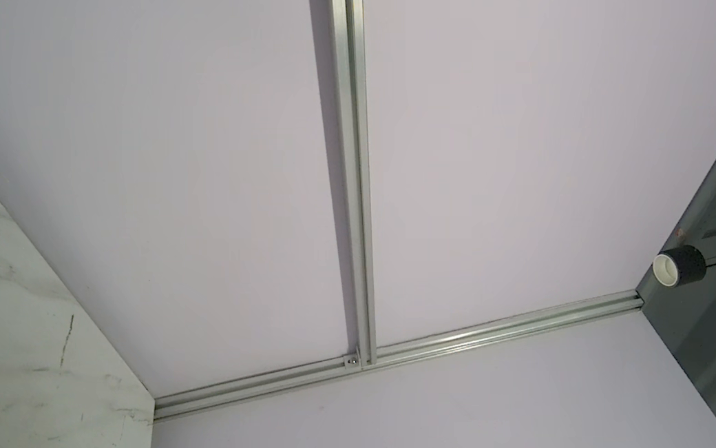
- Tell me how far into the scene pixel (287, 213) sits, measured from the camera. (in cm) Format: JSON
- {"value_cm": 61}
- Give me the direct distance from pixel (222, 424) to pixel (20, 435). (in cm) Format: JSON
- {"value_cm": 41}
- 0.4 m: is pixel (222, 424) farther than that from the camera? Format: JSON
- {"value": true}
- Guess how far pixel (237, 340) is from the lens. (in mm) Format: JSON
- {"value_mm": 765}
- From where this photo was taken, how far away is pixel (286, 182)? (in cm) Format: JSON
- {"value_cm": 58}
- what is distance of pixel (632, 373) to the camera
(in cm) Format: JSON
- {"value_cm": 84}
